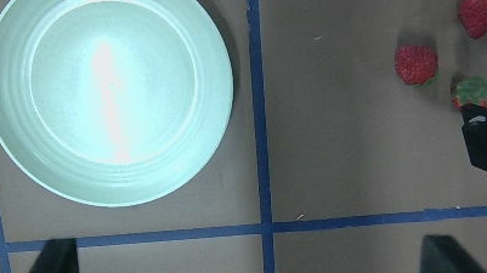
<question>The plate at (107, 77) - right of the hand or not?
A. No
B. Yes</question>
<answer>A.</answer>
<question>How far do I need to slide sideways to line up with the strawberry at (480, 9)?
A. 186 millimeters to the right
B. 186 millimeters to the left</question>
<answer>A.</answer>
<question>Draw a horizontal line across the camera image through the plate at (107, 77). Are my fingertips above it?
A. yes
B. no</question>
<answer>B.</answer>
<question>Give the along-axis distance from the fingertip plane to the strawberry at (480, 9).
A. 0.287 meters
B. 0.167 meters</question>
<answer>A.</answer>
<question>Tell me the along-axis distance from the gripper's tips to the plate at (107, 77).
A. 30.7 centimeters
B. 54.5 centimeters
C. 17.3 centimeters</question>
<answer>A.</answer>
